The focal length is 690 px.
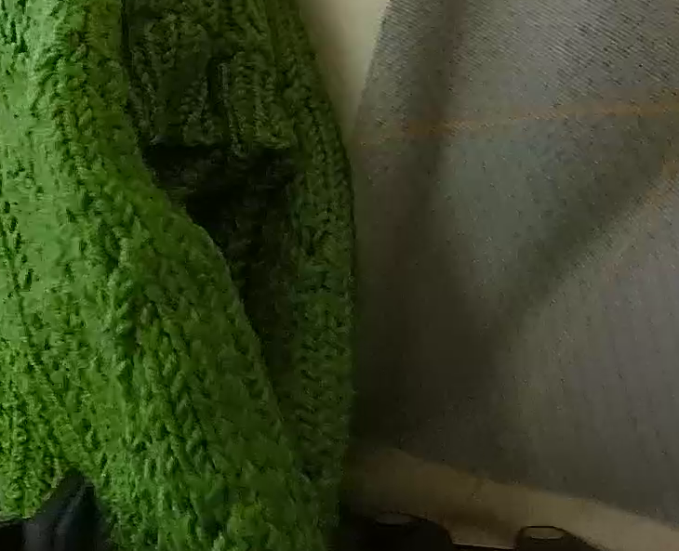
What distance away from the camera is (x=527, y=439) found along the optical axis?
0.101 meters

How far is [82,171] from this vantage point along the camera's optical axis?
0.098 metres

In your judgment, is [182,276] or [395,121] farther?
[395,121]

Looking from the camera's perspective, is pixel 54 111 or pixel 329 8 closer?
pixel 54 111

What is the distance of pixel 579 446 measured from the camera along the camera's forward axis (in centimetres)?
9.4

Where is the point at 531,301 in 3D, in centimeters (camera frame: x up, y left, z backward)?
(-0.3, -2.9, -10.2)

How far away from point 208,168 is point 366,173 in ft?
0.089

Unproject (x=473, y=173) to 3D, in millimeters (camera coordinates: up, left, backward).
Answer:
(16, -22, -109)

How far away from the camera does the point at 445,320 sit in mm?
112

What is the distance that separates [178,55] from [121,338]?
51 millimetres

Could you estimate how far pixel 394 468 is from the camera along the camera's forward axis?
0.116 meters

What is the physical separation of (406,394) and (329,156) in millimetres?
42

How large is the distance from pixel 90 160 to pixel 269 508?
5.7 centimetres

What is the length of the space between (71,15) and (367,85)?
0.173 ft

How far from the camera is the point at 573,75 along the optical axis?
3.85 inches

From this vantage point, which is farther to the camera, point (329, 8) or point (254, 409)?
point (329, 8)

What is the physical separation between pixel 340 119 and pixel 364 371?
4.4 centimetres

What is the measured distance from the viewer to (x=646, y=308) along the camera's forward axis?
8.9cm

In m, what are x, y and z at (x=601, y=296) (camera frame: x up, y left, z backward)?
(-0.002, -0.038, -0.094)

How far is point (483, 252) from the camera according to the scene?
10.8 cm

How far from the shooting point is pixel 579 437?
0.095 metres
